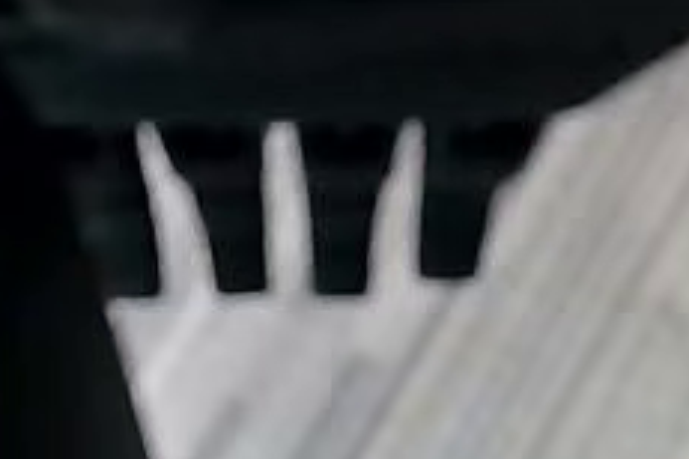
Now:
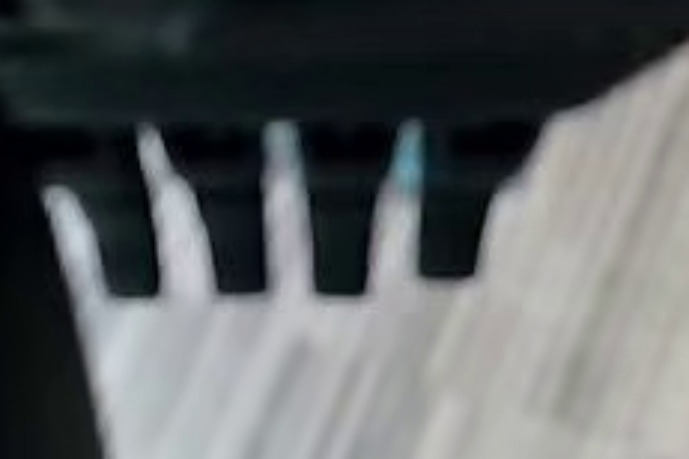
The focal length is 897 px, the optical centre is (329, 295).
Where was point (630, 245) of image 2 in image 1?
hidden
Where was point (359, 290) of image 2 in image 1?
on the gripper
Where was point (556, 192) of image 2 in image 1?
hidden
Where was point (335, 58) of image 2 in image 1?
on the gripper
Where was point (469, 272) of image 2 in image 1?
on the gripper
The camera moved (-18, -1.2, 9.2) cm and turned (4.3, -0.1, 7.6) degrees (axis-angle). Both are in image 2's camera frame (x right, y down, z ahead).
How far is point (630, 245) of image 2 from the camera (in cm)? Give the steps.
Match in image 1: hidden, so can't triangulate
Depth ≈ 62.3 cm
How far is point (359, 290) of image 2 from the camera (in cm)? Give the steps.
Match in image 1: it moves with the camera, so can't triangulate
Depth ≈ 13.8 cm
